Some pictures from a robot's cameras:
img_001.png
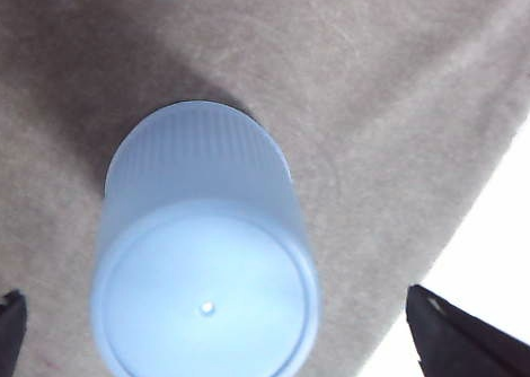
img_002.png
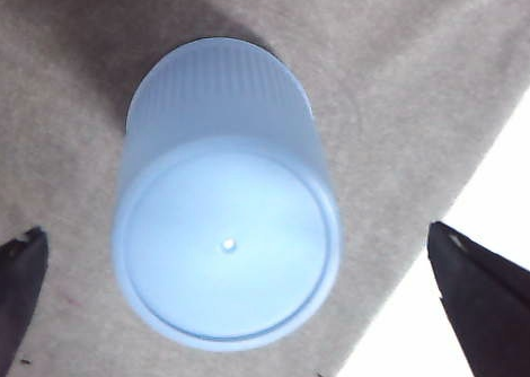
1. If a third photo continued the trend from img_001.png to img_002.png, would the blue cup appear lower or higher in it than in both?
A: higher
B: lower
A
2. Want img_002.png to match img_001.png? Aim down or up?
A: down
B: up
B
